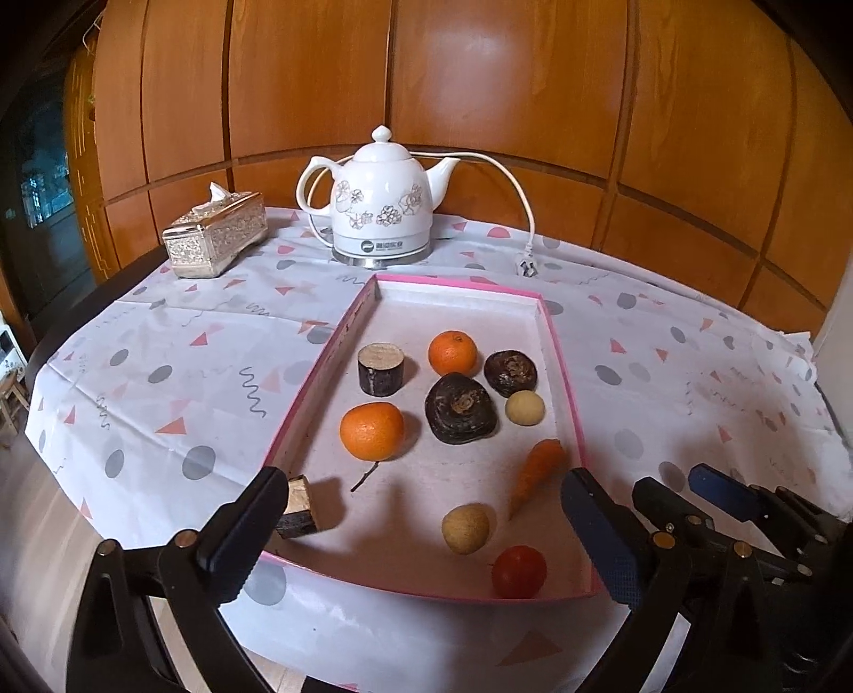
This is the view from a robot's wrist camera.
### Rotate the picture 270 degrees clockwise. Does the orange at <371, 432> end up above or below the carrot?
below

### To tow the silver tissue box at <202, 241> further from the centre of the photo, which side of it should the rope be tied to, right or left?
left

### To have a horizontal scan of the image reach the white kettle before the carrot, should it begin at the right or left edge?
left

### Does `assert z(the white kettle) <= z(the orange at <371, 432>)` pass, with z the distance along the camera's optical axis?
no

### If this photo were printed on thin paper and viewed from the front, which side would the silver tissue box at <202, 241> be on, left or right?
left

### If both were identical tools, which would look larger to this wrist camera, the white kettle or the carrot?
the carrot

